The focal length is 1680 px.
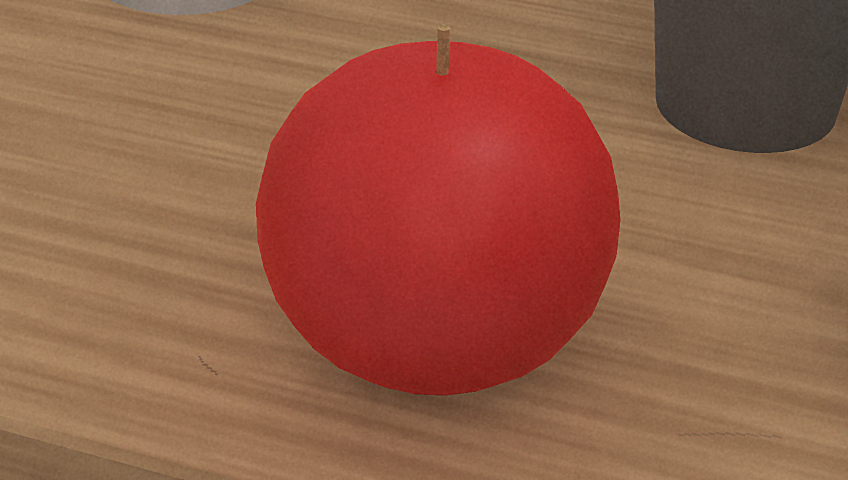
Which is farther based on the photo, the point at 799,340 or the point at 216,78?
the point at 216,78

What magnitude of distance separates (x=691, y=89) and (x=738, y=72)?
16 millimetres

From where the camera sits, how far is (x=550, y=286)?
331 mm

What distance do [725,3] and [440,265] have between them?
13.8 cm

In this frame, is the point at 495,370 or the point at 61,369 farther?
the point at 61,369

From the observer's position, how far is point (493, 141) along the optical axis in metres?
0.327

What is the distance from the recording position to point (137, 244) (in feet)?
1.344

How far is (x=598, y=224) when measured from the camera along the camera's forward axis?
339 millimetres

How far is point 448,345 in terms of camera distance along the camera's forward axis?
0.331m

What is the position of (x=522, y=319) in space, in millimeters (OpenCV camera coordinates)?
(19, 16, 332)

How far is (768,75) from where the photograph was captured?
431 millimetres

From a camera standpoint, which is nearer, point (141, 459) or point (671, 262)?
point (141, 459)

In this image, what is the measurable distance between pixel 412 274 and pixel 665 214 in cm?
12.0

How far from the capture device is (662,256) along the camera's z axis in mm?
410

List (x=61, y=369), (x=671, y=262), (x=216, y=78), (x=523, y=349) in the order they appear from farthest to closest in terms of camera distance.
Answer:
(x=216, y=78) → (x=671, y=262) → (x=61, y=369) → (x=523, y=349)

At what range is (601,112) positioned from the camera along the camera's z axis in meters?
0.463

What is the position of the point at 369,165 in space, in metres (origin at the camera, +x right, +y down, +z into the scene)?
(-0.011, -0.014, 0.325)

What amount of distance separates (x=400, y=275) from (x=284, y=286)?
1.20 inches

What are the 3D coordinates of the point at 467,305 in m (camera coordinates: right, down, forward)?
(0.008, 0.013, 0.326)

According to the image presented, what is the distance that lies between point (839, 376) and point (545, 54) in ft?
0.502

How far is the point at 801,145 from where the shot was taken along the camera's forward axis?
1.477 ft

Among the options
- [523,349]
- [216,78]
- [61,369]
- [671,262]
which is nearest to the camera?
[523,349]

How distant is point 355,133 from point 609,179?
0.179 ft
